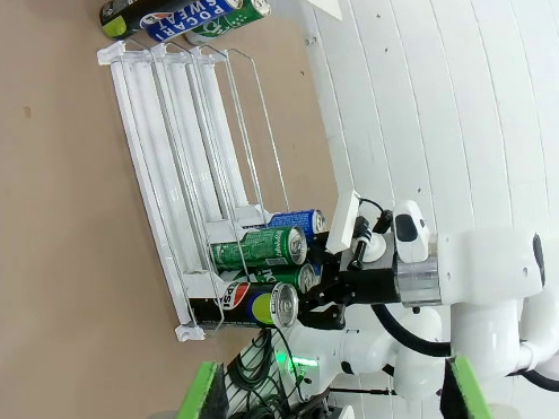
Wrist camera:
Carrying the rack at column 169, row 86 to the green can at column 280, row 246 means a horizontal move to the right in the frame.
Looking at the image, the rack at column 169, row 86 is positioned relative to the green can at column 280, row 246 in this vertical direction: up.
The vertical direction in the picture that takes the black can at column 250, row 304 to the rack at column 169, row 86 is up.
